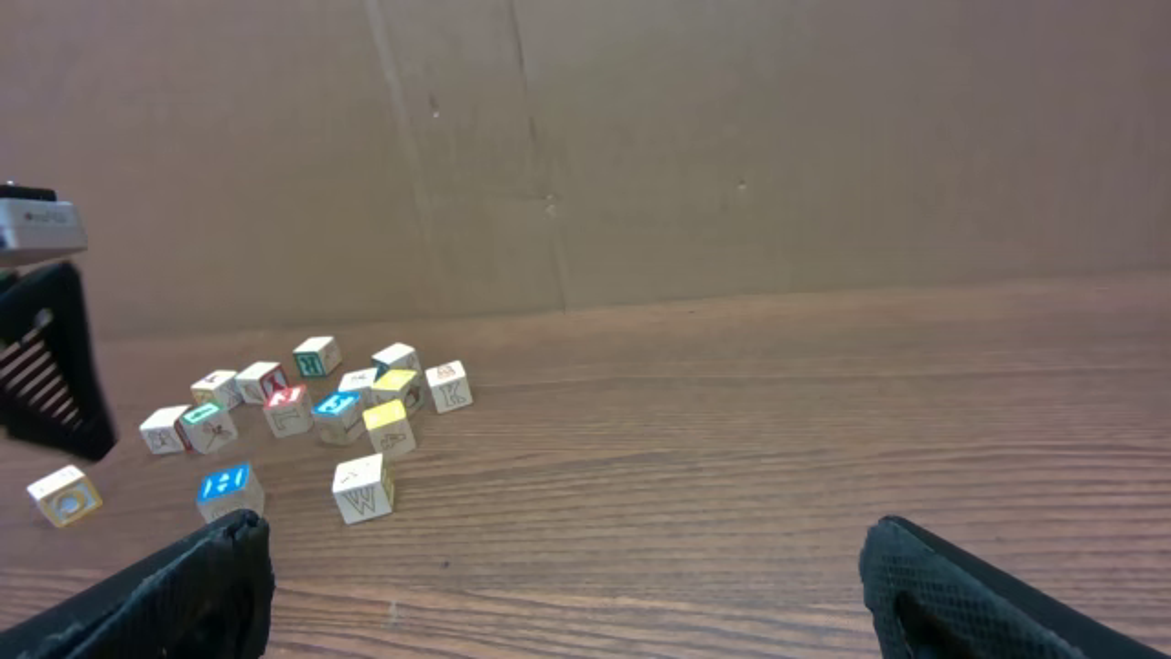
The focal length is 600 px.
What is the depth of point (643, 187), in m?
0.590
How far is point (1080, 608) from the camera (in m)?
0.260
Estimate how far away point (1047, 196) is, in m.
0.522
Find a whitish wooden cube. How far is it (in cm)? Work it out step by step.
Position in the image: (63, 493)
Edges: (52, 474), (78, 518)
Apparent size = √((78 - 52)² + (518 - 474)²) = 51 px
Physical size ≈ 3.8 cm
Depth = focal length · physical size / apparent size = 600 · 3.8 / 51 = 44.7 cm
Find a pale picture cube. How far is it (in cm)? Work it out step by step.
Position in the image: (445, 376)
Edges: (442, 364), (455, 406)
Apparent size = √((455 - 442)² + (406 - 364)²) = 44 px
Physical size ≈ 3.7 cm
Depth = focal length · physical size / apparent size = 600 · 3.7 / 44 = 50.5 cm
